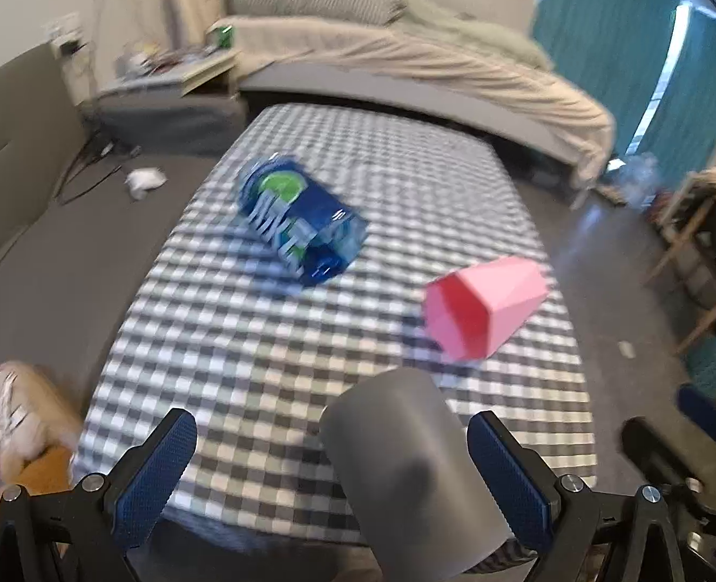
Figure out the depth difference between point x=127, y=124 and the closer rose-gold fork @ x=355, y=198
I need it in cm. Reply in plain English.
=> I'd need a view that shows the rose-gold fork, and this one doesn't.
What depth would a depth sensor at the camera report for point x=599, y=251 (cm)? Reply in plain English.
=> It's 135.3 centimeters away.
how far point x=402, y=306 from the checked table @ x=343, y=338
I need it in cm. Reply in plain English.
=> I'd say 5.8 centimeters.
